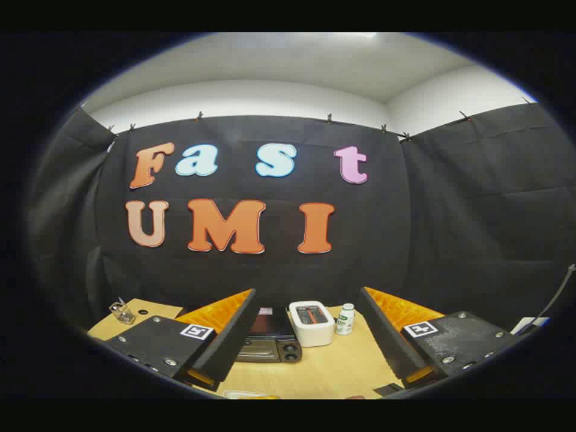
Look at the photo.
The dark toaster oven located at [271, 342] appears at a camera distance of 0.480 m.
Looking through the camera, the small white bottle located at [345, 318] is about 0.614 m away.
The distance from the camera to the white pop-up toaster located at [311, 323] exceeds that to the wooden table located at [333, 366] by 0.154 m.
The wooden table located at [333, 366] lies at a distance from the small white bottle located at [345, 318] of about 0.228 m.
In camera coordinates, the spot at [383, 98] has a depth of 1.671 m.
